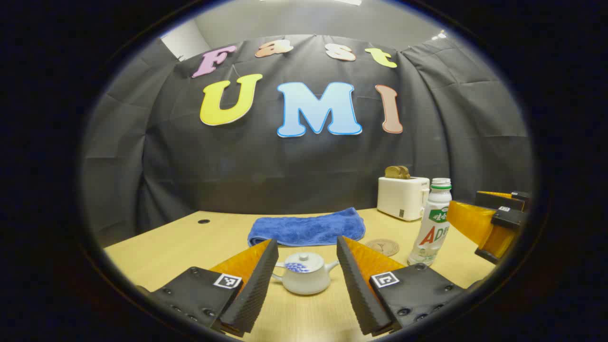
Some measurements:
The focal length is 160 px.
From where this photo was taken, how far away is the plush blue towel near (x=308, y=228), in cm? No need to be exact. I'd estimate 45 cm.
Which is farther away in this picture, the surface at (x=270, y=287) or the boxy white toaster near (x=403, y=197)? My answer is the boxy white toaster near (x=403, y=197).
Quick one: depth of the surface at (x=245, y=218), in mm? 656 mm from the camera.
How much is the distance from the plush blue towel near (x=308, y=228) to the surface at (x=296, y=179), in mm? Close to 302 mm.
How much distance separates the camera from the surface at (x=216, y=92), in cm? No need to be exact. I'd say 63 cm.
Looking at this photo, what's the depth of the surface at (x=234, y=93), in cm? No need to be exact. Somewhere near 65 cm.
